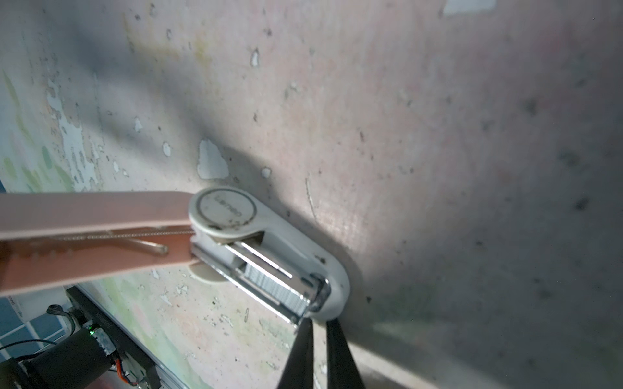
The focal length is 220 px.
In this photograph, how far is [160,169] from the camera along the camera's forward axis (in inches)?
4.71

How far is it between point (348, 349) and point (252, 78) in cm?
9.2

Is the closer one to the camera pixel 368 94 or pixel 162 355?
pixel 368 94

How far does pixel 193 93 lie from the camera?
90mm

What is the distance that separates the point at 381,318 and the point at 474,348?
29 mm

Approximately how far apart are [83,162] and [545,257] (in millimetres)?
260

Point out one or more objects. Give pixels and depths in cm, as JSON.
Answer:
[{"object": "staple strip", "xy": [272, 283], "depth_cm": 8.5}]

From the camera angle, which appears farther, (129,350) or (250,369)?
(129,350)

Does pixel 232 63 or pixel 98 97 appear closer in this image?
pixel 232 63

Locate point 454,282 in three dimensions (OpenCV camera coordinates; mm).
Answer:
(41, 22, 66)

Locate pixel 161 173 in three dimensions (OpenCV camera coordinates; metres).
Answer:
(-0.085, -0.016, 0.120)

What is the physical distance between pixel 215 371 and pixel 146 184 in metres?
0.151

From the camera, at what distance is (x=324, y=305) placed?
8.4cm

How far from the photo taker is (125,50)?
0.100 metres

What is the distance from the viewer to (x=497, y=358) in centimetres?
6.8

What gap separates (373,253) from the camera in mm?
76

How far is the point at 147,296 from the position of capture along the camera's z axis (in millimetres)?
196

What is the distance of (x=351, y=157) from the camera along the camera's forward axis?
68 mm
